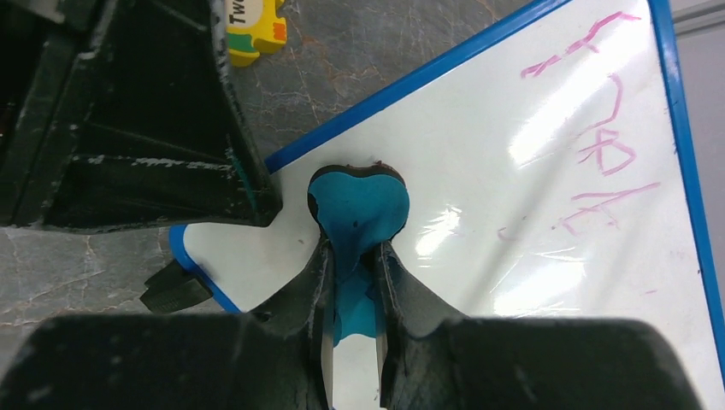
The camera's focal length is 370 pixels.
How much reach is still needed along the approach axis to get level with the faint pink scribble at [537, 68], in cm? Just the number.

4.1

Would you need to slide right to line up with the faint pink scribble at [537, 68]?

yes

